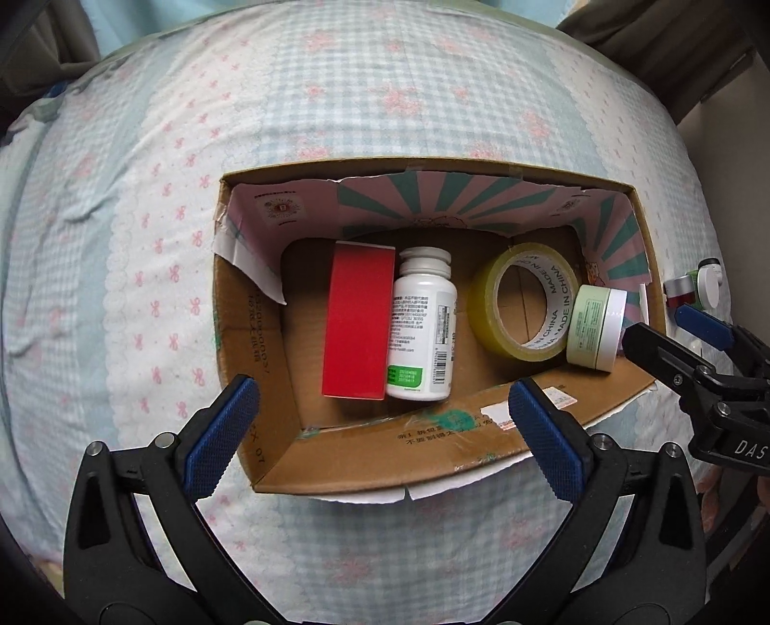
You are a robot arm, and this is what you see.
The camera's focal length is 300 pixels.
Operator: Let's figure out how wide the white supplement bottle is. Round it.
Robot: 4 centimeters
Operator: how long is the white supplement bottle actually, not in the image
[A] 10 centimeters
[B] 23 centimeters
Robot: [A] 10 centimeters
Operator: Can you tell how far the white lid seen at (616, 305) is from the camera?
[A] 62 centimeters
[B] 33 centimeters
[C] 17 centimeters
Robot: [C] 17 centimeters
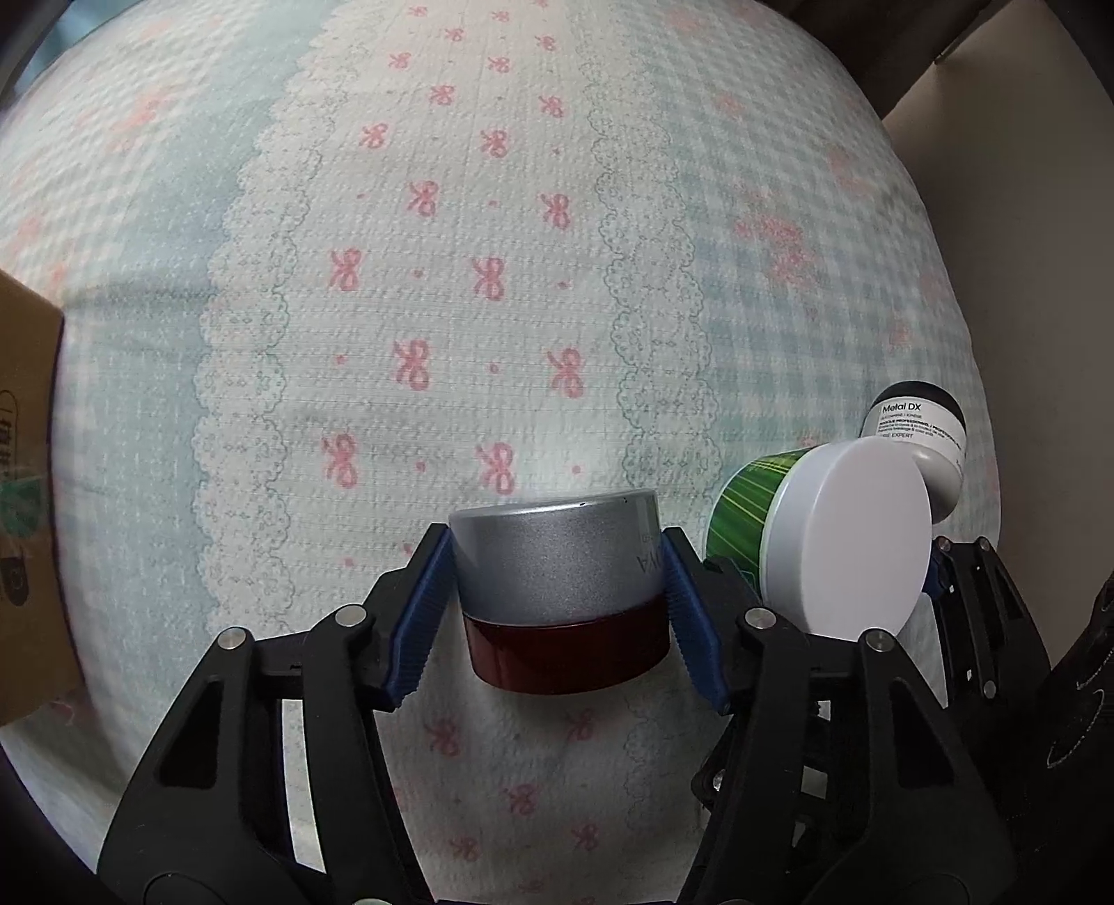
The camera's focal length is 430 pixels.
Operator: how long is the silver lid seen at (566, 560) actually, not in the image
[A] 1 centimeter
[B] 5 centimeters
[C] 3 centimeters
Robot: [B] 5 centimeters
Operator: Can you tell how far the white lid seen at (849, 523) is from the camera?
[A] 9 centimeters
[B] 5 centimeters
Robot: [A] 9 centimeters
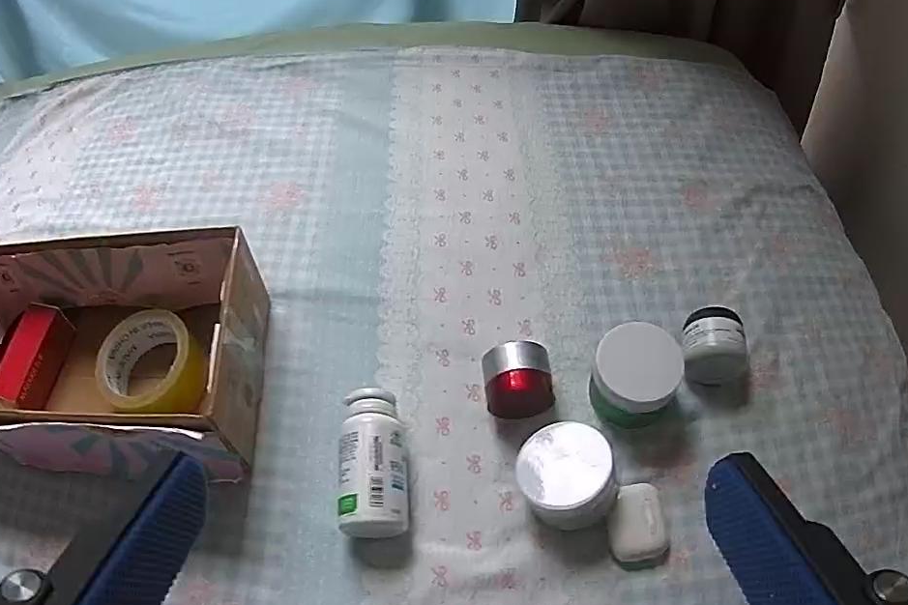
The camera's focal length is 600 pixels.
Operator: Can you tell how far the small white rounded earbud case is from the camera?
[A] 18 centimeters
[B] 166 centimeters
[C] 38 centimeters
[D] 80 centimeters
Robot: [C] 38 centimeters
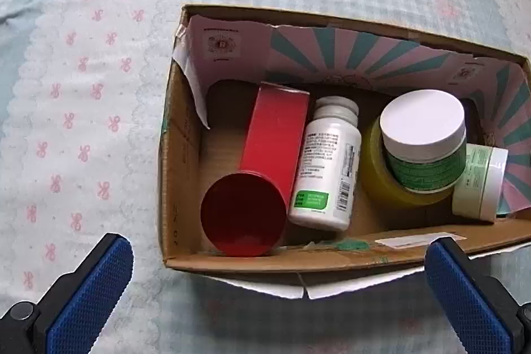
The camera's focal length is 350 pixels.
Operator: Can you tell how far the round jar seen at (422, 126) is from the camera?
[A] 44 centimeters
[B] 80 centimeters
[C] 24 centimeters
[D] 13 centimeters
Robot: [C] 24 centimeters
